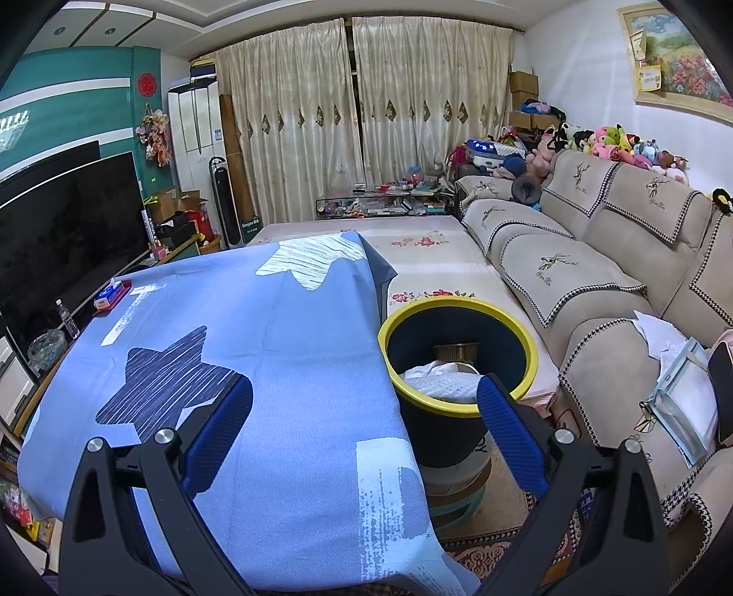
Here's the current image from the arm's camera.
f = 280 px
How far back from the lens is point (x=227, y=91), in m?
Roughly 2.09 meters

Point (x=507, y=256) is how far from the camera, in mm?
Roughly 1272 millimeters

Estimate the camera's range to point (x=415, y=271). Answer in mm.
Roughly 1553 millimeters

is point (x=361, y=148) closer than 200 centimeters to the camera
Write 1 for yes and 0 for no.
0

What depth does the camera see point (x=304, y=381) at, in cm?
Roughly 28 centimeters

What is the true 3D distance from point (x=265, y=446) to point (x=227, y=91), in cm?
Roughly 328 centimeters

